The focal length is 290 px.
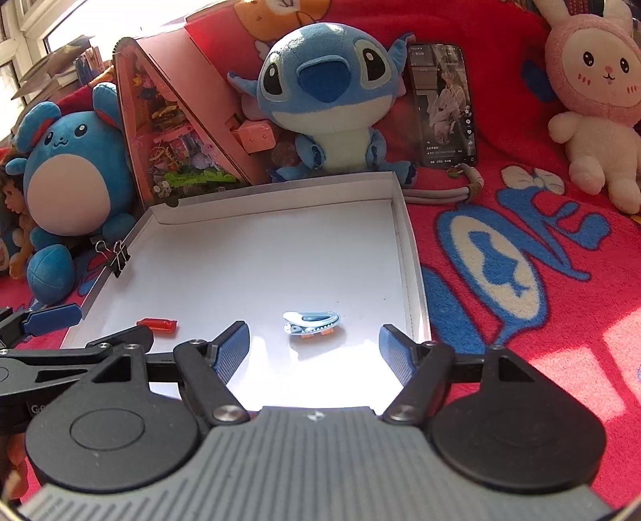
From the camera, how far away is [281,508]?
3.3 centimetres

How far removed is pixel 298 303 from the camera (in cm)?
23.0

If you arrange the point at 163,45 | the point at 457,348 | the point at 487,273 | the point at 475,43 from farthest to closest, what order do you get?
1. the point at 475,43
2. the point at 163,45
3. the point at 487,273
4. the point at 457,348

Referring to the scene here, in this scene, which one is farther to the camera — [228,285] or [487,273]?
[228,285]

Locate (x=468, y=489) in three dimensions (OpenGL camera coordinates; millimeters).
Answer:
(25, -38, -33)

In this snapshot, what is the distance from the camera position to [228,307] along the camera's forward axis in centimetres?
23.9

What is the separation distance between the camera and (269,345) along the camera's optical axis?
208mm

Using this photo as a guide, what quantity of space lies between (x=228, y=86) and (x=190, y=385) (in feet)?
1.197

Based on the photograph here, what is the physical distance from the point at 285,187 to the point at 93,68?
0.394 meters

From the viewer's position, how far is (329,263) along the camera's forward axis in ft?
0.831

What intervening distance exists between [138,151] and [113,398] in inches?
13.42

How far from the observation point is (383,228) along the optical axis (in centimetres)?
27.0

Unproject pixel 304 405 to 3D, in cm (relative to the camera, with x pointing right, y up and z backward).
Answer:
(-0.8, -9.5, -17.2)

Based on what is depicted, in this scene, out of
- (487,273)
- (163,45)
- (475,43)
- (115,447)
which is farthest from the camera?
(475,43)

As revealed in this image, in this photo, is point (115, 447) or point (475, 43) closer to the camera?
point (115, 447)

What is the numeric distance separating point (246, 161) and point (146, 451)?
0.321 meters

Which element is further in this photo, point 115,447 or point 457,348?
point 457,348

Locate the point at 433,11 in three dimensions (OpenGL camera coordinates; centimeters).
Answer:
(14.7, 30.6, -25.9)

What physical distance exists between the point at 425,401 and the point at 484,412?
1.5cm

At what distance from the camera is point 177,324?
0.233m

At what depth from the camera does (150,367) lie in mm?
80

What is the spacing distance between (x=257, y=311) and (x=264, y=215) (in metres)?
0.126

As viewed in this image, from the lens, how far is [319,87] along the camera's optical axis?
0.238 meters
